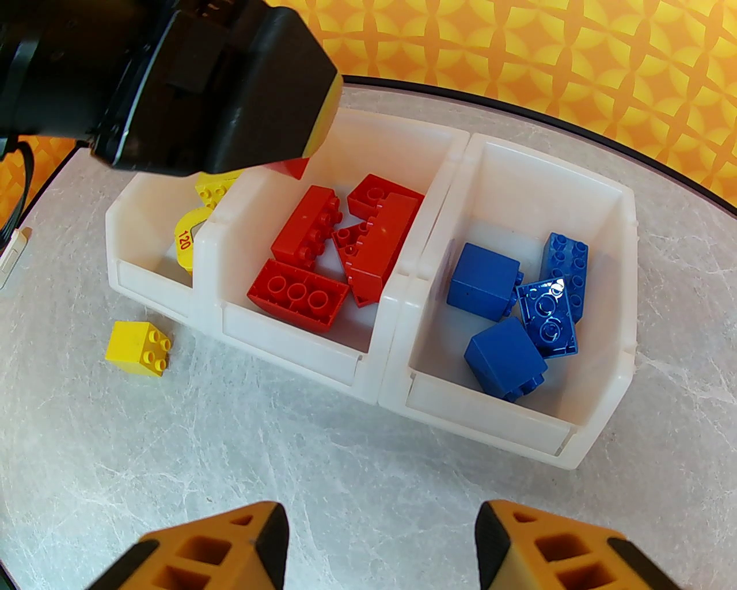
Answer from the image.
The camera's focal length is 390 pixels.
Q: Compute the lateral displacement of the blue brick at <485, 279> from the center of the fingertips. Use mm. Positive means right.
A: 68
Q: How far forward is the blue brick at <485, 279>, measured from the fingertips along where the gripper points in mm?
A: 159
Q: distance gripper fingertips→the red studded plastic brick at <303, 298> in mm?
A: 174
